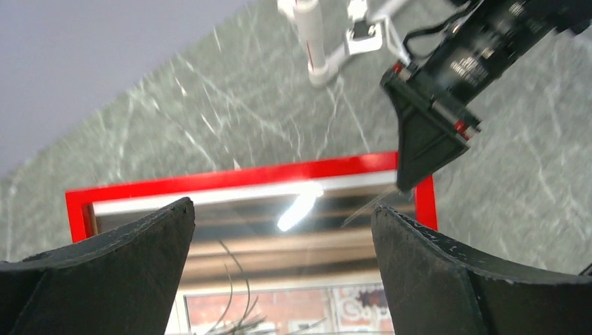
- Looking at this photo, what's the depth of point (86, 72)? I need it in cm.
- around 52.6 cm
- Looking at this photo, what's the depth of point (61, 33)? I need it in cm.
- around 45.9 cm
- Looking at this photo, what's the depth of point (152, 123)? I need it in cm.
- around 55.9 cm
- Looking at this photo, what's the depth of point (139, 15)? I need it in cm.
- around 50.9 cm
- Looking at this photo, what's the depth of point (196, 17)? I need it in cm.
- around 57.7 cm
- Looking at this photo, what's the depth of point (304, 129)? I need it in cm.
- around 50.8 cm
